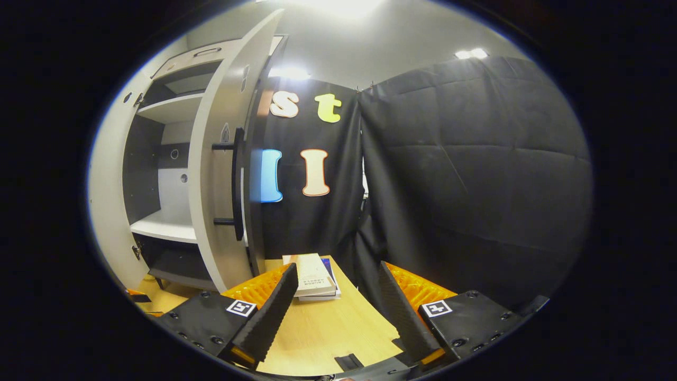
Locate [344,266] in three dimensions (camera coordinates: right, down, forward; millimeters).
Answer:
(32, 571, 1074)

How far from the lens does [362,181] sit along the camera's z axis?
1064mm

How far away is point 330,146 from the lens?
3.326 ft

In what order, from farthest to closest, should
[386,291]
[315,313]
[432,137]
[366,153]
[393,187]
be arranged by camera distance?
[366,153]
[393,187]
[432,137]
[315,313]
[386,291]

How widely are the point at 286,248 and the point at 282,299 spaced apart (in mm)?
912

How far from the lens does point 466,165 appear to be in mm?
467

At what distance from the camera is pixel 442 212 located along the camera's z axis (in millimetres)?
563

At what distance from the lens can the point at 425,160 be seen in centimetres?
62.5

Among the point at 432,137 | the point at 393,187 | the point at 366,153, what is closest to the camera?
the point at 432,137

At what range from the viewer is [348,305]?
49.1 cm

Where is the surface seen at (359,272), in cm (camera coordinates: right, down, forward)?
(13.2, 58.1, 99.9)

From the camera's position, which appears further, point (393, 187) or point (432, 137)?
point (393, 187)

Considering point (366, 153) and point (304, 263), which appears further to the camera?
point (366, 153)

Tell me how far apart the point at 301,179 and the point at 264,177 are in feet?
0.760

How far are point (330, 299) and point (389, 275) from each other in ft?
1.855

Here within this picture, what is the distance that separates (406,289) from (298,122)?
3.411 feet

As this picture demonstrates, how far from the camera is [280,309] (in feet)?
0.266

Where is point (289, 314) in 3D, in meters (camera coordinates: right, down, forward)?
(-0.174, 0.466, 0.417)

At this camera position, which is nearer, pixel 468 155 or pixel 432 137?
pixel 468 155

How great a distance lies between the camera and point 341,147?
1.051m

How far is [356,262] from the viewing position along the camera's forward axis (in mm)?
1032

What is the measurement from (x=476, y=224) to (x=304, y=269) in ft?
2.214

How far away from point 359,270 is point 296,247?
1.445 feet
